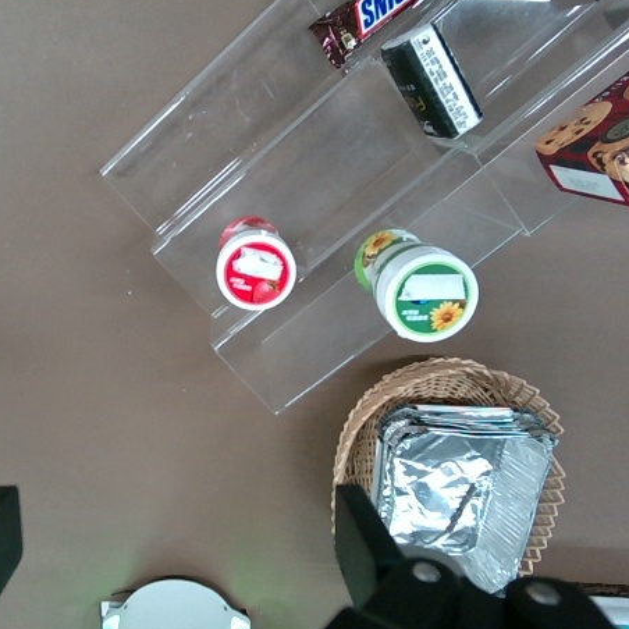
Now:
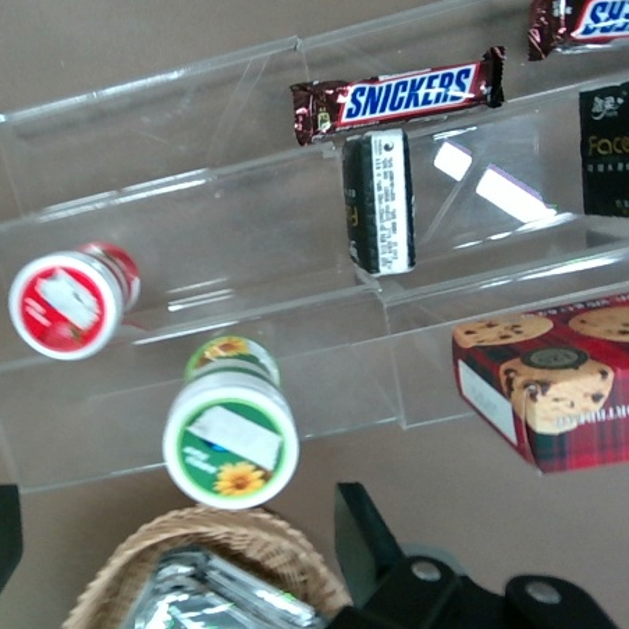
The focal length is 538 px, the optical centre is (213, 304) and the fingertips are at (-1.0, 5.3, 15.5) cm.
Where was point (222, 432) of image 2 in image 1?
[422, 290]
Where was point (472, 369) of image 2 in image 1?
[564, 166]
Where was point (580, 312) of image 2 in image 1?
out of view
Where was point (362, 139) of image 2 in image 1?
[402, 45]
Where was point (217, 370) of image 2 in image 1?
[393, 256]
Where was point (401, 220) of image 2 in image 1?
[458, 88]
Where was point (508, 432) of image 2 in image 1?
[613, 195]
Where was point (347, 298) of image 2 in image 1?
[444, 164]
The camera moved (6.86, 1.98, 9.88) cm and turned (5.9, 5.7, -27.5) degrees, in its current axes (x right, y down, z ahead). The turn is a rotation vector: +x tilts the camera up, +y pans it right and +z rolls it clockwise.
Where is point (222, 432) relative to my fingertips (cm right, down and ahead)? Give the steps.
Same point in image 1: (422, 290)
Lens distortion: small
Corrected for the turn = (422, 290) rotated by (-5.9, -5.7, 27.5) degrees = (337, 427)
Parallax in x = 337 - 222 = 115 px
Pixels from centre = 337 - 213 = 124 px
Depth = (focal length * move right - pixels from centre * move ahead) / parallax = (538 * 6.86 - 124 * 9.88) / 115 = (3690.68 - 1225.12) / 115 = 2465.56 / 115 = 21.4 cm
Right of the camera = (x - centre x) * depth / focal length = (222 - 213) * 21.4 / 538 = 0.4 cm
Down from the camera = (y - centre y) * depth / focal length = (432 - 304) * 21.4 / 538 = 5.1 cm
From the fingertips = (right, down, depth) - fingertips = (0.4, 5.1, 21.4) - (-1.0, 5.3, 15.5) = (1.4, -0.2, 5.9) cm
Between the fingers? no
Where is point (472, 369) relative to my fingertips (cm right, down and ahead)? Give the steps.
Same point in image 1: (564, 166)
Lens distortion: small, but the shift is too small to rely on once the turn is undone
Depth ≈ 26.0 cm
Right of the camera = (x - centre x) * depth / focal length = (472 - 213) * 26.0 / 538 = 12.5 cm
Down from the camera = (y - centre y) * depth / focal length = (369 - 304) * 26.0 / 538 = 3.1 cm
From the fingertips = (right, down, depth) - fingertips = (12.5, 3.1, 26.0) - (-1.0, 5.3, 15.5) = (13.5, -2.2, 10.5) cm
Between the fingers? no
